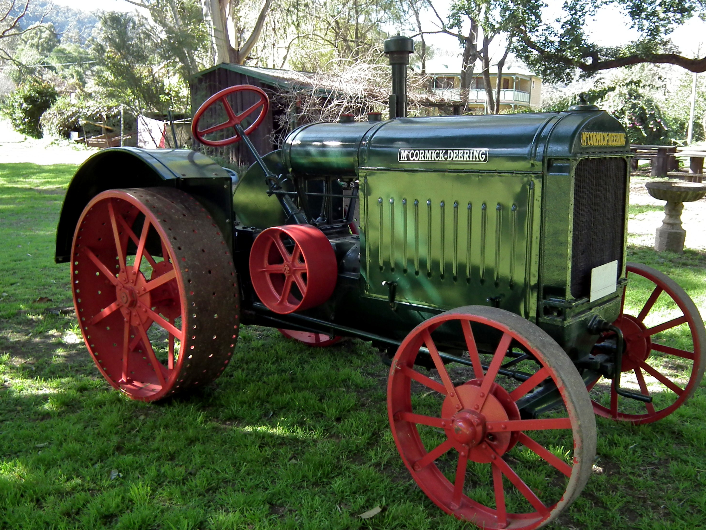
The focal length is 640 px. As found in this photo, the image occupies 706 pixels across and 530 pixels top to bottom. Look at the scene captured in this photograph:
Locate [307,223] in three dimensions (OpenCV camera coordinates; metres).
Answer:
(-0.23, -0.22, 3.38)

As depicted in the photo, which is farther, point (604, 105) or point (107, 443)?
point (604, 105)

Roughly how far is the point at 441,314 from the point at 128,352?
1932 millimetres

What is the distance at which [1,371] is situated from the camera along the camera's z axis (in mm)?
3779

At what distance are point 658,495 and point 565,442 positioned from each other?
48cm

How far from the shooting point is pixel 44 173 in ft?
48.6

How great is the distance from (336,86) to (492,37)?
5.00 m

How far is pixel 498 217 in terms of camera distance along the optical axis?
96.5 inches

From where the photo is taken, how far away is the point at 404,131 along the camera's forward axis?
9.08ft

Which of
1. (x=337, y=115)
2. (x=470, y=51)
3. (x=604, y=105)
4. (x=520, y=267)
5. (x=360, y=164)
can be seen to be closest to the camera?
(x=520, y=267)

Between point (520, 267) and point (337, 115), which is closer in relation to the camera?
point (520, 267)

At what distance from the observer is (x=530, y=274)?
2.40 metres

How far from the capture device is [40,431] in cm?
305

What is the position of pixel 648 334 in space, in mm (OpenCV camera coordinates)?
(1422, 334, 3025)

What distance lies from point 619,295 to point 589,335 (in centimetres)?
33

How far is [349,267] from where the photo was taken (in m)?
3.10

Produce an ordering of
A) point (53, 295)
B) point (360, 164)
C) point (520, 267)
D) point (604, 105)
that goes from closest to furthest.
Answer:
1. point (520, 267)
2. point (360, 164)
3. point (53, 295)
4. point (604, 105)

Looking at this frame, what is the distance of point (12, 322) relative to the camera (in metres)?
4.65

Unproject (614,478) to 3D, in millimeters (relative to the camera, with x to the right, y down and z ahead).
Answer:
(1093, 892, 2640)

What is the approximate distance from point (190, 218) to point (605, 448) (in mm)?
2180

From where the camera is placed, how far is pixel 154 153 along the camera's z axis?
331 centimetres

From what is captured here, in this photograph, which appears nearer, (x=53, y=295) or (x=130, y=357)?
(x=130, y=357)

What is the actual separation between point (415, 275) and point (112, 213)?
164 centimetres
